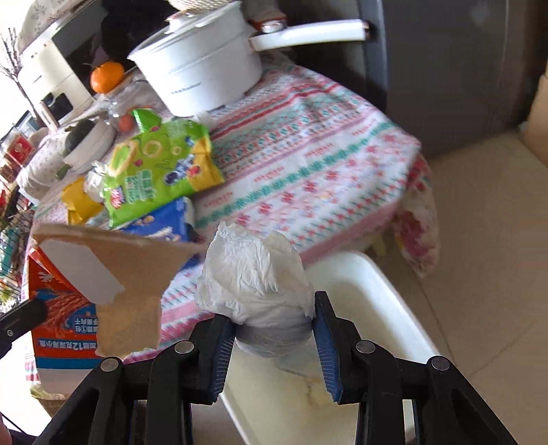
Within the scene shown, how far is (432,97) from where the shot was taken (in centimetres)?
39.4

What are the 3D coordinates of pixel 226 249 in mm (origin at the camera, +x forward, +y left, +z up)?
(110, 22, -10)

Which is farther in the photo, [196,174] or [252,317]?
[196,174]

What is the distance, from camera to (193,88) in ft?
1.170

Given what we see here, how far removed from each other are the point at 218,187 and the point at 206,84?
21.3 cm

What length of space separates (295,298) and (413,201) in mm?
247

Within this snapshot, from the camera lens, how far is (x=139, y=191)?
0.277m

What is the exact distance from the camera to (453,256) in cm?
42.5

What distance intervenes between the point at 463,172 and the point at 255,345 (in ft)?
2.322

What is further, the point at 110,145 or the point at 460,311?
the point at 110,145

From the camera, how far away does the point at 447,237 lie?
0.448 m

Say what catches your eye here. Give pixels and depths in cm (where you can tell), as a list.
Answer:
- bin [377, 284]: 23.1 cm
- carton [62, 308]
- crumpled white tissue [255, 277]: 9.9 cm

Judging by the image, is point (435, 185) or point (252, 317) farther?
point (435, 185)

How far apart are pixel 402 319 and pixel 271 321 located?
0.564 feet

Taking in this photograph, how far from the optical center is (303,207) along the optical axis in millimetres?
246

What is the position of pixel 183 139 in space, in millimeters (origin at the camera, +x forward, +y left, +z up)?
(301, 124, 121)

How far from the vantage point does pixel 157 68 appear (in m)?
0.312

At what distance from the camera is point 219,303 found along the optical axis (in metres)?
0.097
